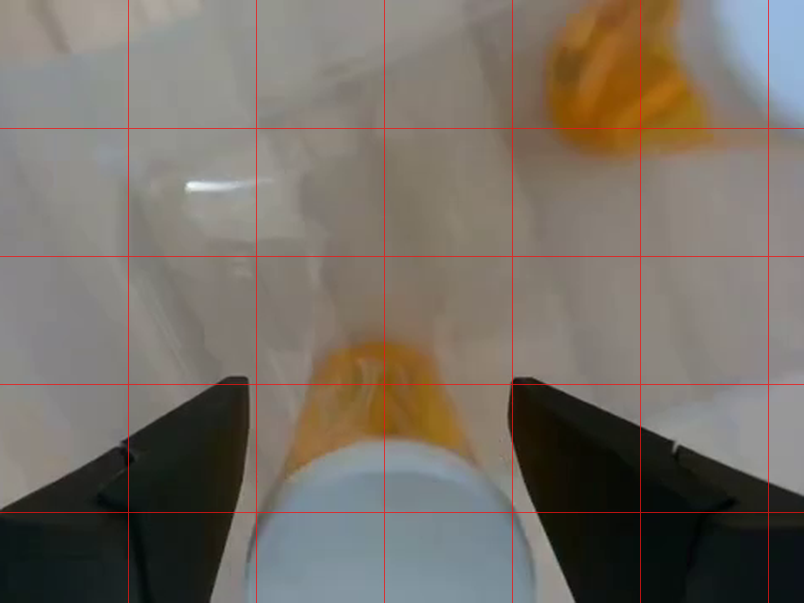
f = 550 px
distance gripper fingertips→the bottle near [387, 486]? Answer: Distance is 2.8 cm.
